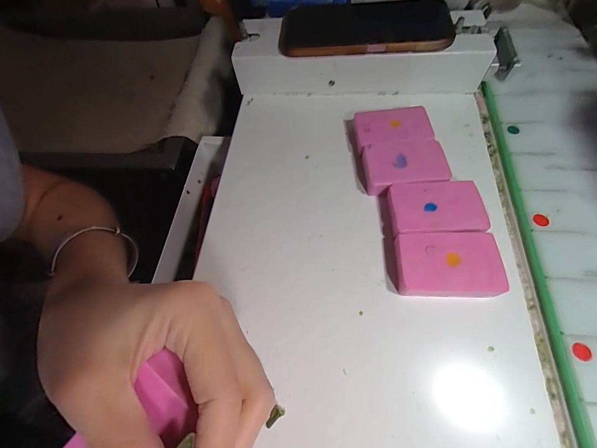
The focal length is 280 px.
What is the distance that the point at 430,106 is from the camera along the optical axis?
0.30 m

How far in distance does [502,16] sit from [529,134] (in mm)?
209

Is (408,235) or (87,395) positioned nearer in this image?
(87,395)

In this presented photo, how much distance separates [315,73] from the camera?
0.29 m

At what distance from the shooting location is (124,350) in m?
0.11

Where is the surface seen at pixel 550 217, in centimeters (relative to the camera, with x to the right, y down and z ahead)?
(19.8, -0.5, 22.2)

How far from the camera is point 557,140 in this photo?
25.1 centimetres

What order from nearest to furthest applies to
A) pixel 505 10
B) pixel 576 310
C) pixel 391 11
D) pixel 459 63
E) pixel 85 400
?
pixel 85 400 < pixel 576 310 < pixel 459 63 < pixel 391 11 < pixel 505 10

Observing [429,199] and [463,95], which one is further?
[463,95]

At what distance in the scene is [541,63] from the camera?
29.2 cm

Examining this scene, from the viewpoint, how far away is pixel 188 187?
1.103 feet

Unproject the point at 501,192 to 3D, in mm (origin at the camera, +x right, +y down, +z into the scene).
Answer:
(178, -28, 248)

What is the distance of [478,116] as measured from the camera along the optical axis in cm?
28.3

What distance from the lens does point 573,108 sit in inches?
10.40

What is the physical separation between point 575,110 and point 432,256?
0.21m

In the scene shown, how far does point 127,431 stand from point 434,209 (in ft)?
0.73

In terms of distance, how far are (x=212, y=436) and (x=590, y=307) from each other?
0.25 m

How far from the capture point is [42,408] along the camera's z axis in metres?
0.25

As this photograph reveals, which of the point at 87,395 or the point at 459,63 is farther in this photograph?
the point at 459,63

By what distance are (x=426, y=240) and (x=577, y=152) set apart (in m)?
0.17

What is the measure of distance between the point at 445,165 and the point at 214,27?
0.54 metres

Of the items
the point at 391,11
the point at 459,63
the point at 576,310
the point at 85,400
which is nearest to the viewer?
the point at 85,400

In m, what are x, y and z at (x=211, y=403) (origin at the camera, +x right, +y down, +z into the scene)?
(-0.030, 0.062, 0.097)
